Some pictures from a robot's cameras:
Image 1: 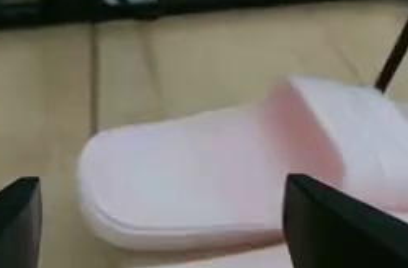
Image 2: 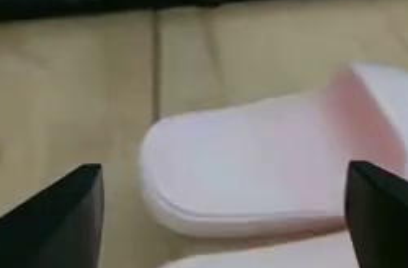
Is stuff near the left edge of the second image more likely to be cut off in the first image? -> yes
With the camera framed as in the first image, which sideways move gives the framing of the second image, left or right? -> left
